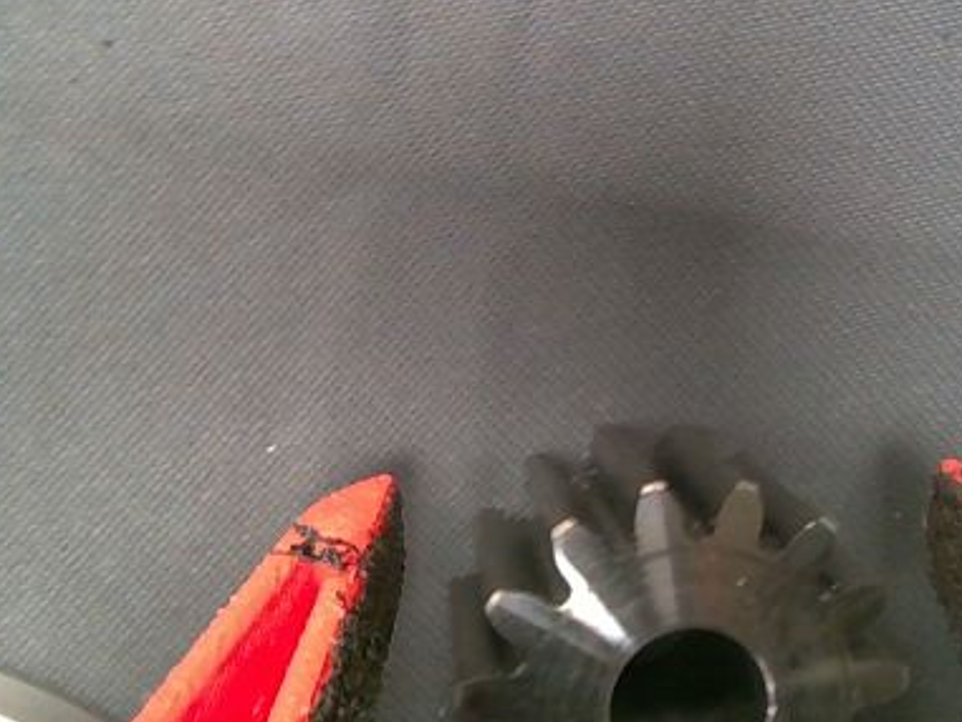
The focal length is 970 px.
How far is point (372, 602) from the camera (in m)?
0.080
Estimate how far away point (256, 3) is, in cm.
10.8
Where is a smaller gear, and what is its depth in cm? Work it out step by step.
Position in the image: (675, 682)
Opposite edges: (455, 647), (864, 647)
Size in the image = 864 − 455 = 409 px
Physical size ≈ 4.0 cm
Depth = focal length × physical size ÷ size in the image = 970 × 4.0 ÷ 409 = 9.5 cm
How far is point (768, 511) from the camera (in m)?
0.100
